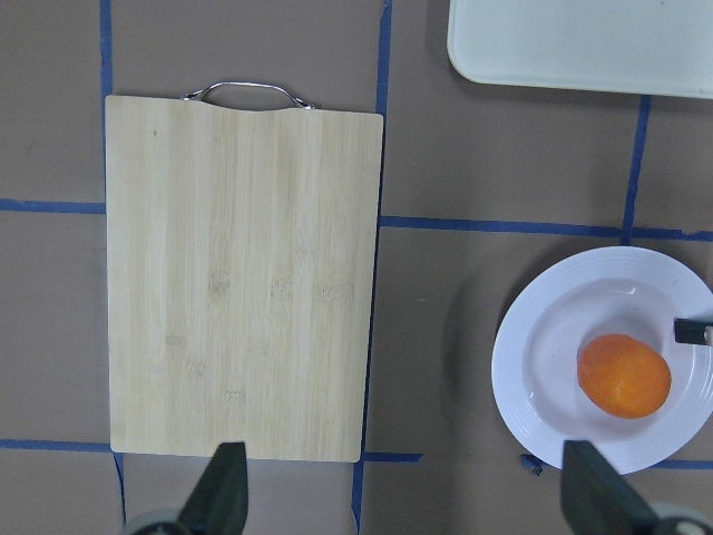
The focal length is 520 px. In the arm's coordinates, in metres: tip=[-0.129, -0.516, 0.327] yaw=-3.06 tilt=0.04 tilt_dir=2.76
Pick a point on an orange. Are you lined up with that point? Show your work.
Orange: pixel (622, 373)
Where the gripper would land: (361, 285)
Offset right in the picture ~ 0.221 m
Offset up in the picture ~ -0.074 m
Picture right, in the arm's axes = (cos(yaw), sin(yaw)) = (cos(-3.06), sin(-3.06)) = (-0.997, -0.082)
Picture up, in the arm's axes = (-sin(yaw), cos(yaw)) = (0.082, -0.997)
Move = offset right * picture right + offset up * picture up = 0.221 * (-0.997, -0.082) + (-0.074) * (0.082, -0.997) = (-0.226, 0.056) m
Goal = tip + move = (-0.129, -0.516) + (-0.226, 0.056) = (-0.355, -0.460) m
Length of the move = sqrt((-0.226)**2 + 0.056**2) = 0.233 m
Lined up (within 0.02 m)? 0.233 >= 0.02, so no
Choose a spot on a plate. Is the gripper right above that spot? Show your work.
Plate: pixel (627, 290)
Where the gripper would land: (361, 285)
Offset right in the picture ~ 0.248 m
Offset up in the picture ~ -0.010 m
Picture right, in the arm's axes = (cos(yaw), sin(yaw)) = (cos(-3.06), sin(-3.06)) = (-0.997, -0.082)
Picture up, in the arm's axes = (-sin(yaw), cos(yaw)) = (0.082, -0.997)
Move = offset right * picture right + offset up * picture up = 0.248 * (-0.997, -0.082) + (-0.010) * (0.082, -0.997) = (-0.248, -0.010) m
Goal = tip + move = (-0.129, -0.516) + (-0.248, -0.010) = (-0.377, -0.526) m
Length of the move = sqrt((-0.248)**2 + (-0.010)**2) = 0.248 m
Lined up (within 0.02 m)? 0.248 >= 0.02, so no
